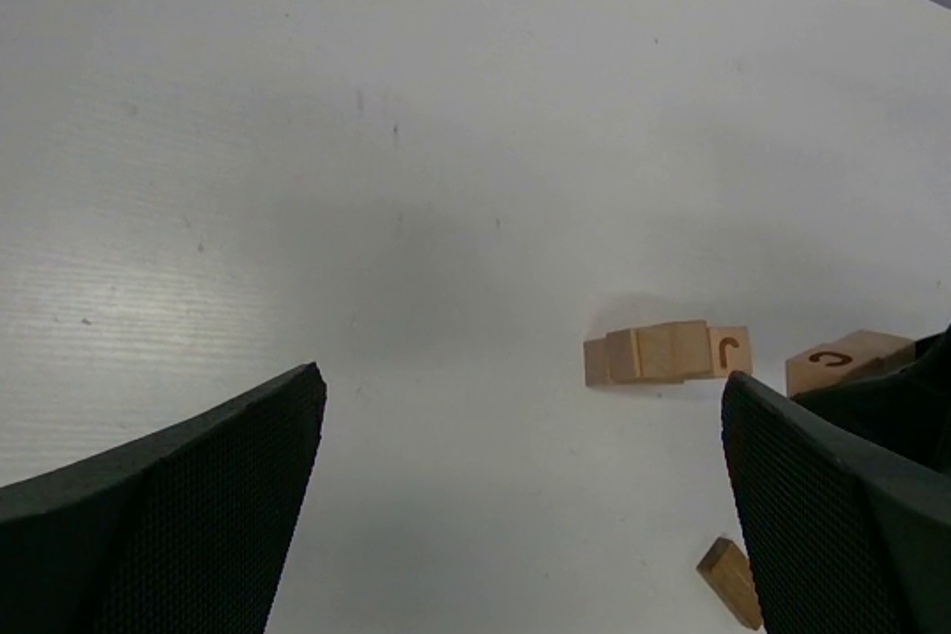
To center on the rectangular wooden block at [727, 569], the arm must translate right.
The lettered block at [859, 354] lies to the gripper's right.
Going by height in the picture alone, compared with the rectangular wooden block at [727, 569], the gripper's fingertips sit higher.
